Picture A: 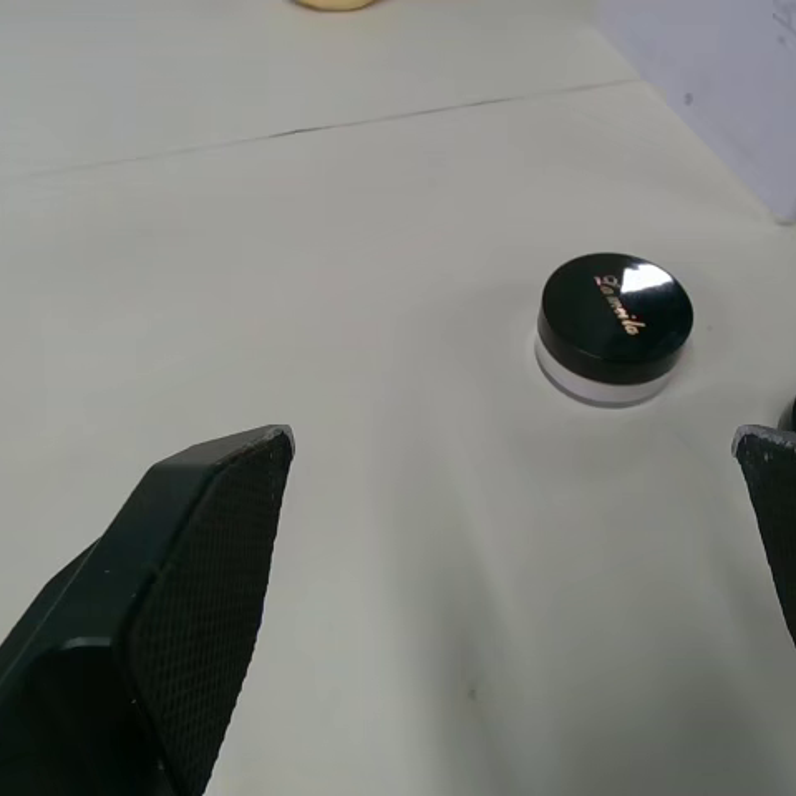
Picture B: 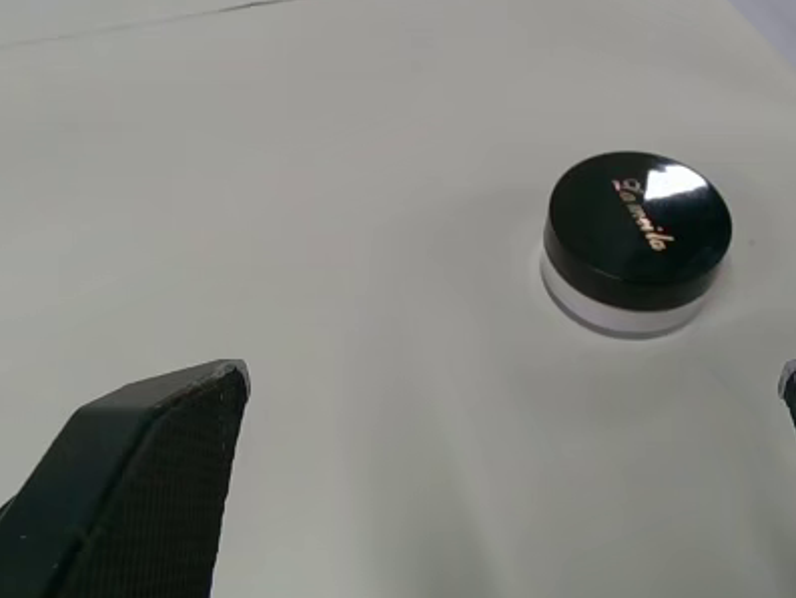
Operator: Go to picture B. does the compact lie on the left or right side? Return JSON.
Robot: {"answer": "right"}
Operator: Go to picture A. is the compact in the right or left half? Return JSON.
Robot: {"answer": "right"}
